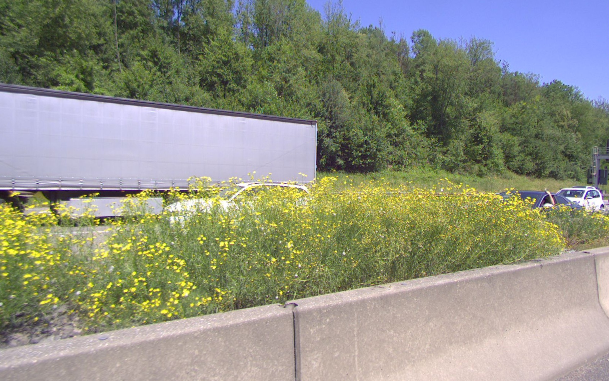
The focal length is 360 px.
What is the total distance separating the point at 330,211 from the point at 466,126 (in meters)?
53.1

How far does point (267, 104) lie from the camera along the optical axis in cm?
3122

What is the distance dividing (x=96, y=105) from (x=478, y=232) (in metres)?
11.7

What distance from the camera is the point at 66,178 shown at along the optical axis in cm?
1079

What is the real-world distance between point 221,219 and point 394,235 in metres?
1.33

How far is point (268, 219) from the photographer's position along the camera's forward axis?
269cm

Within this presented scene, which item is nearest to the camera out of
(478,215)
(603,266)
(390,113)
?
(478,215)

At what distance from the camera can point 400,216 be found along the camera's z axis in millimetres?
3004

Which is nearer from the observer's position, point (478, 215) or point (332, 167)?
point (478, 215)

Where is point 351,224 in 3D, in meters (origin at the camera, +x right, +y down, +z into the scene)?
(0.36, 0.26, 2.86)

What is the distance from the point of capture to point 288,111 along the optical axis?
109 ft

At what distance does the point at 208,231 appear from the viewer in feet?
9.79

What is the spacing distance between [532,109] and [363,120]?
3984 centimetres

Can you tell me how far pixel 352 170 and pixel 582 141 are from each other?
66405 millimetres

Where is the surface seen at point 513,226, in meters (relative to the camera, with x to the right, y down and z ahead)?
(2.02, 0.33, 3.60)

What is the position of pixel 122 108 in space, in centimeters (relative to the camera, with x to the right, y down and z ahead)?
(-589, -255, 1157)

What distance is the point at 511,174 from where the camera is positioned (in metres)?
53.6

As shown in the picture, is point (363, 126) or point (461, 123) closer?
point (363, 126)

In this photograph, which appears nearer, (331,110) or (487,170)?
(331,110)

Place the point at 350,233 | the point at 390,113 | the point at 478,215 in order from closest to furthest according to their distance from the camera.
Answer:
the point at 350,233 < the point at 478,215 < the point at 390,113

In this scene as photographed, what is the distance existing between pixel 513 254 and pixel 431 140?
48.2 meters

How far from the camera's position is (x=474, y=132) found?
60.2 m

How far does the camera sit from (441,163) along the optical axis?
50.8 m
